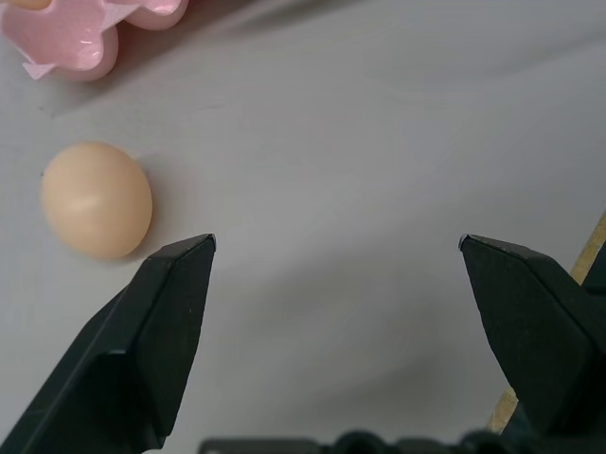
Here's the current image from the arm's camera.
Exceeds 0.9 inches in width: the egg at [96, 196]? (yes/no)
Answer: Yes.
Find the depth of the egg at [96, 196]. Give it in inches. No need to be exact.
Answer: 5 inches.
